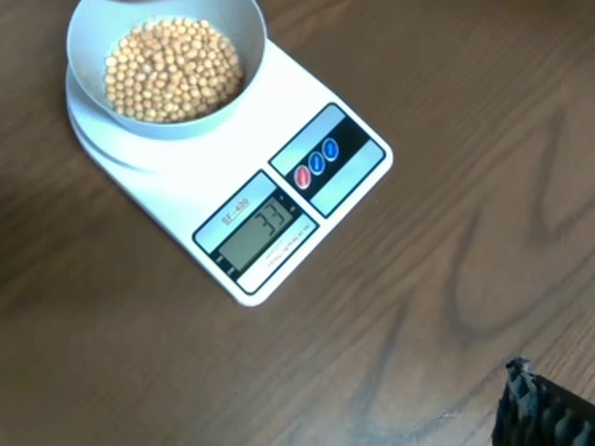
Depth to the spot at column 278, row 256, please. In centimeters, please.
35.9 centimeters.
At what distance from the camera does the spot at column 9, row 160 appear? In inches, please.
14.5 inches.
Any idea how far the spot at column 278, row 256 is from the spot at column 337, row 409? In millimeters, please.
103 millimeters.
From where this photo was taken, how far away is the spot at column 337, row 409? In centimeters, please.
35.0 centimeters.
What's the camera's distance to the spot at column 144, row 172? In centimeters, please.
35.6 centimeters.
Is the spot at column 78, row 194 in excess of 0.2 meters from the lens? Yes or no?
Yes.
